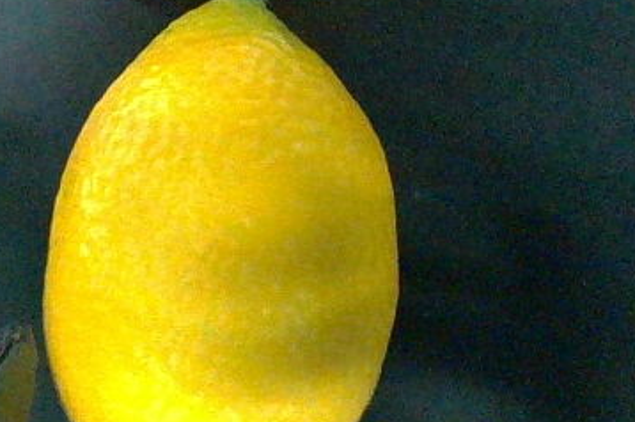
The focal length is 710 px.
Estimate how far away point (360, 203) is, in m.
0.116
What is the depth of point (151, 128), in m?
0.111
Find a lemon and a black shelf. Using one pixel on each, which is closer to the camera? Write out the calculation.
Lemon: at (224, 259), depth ~ 10.4 cm
Black shelf: at (559, 116), depth ~ 17.7 cm
Compare the depths: 10.4 < 17.7
Answer: lemon
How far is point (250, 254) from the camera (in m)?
0.105
